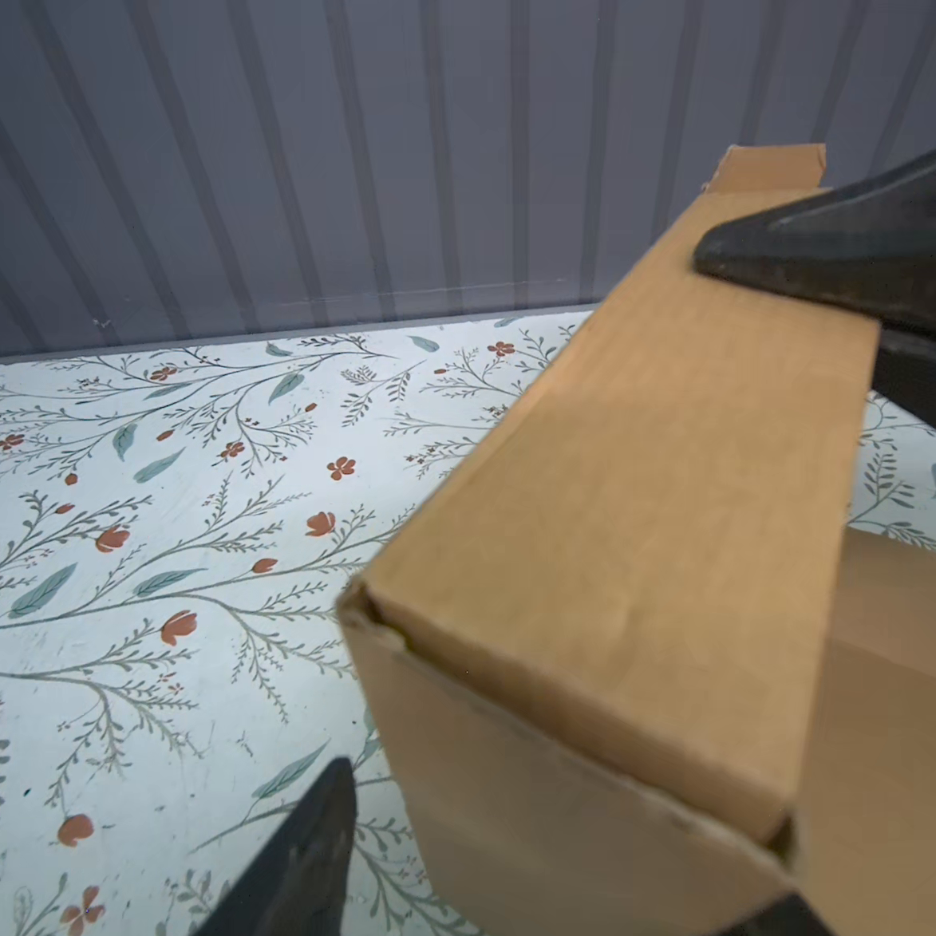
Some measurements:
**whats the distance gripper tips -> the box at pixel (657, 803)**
2.1 inches

